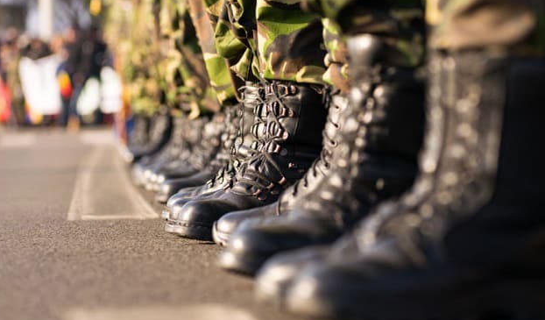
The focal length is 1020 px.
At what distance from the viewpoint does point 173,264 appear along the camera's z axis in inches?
101

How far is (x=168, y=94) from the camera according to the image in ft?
21.2

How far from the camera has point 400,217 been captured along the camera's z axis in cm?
179

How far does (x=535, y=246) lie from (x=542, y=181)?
0.39 ft

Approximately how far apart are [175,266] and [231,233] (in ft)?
0.54

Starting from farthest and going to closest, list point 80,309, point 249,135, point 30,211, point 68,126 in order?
point 68,126 → point 30,211 → point 249,135 → point 80,309

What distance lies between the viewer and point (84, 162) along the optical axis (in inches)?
348

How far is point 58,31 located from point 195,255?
81.8 ft

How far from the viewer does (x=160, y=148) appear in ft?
25.2

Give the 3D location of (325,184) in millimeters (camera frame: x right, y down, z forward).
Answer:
(116, 54, 2231)

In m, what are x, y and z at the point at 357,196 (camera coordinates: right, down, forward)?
(0.18, 0.08, 2.18)

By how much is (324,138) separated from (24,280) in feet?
2.64

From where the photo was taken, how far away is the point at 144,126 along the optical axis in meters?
9.79

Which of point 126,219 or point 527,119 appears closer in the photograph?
point 527,119

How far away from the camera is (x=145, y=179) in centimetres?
560

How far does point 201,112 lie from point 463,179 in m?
3.67

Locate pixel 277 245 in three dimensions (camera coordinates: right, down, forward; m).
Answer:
(0.01, 0.18, 2.15)

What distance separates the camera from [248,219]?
248cm

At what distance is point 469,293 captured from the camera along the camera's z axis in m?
1.72

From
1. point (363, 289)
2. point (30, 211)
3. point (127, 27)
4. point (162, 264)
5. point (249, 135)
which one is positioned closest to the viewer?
point (363, 289)

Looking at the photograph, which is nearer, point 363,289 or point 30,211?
point 363,289

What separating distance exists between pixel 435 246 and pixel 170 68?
4.00 meters

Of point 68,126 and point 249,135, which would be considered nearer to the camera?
point 249,135
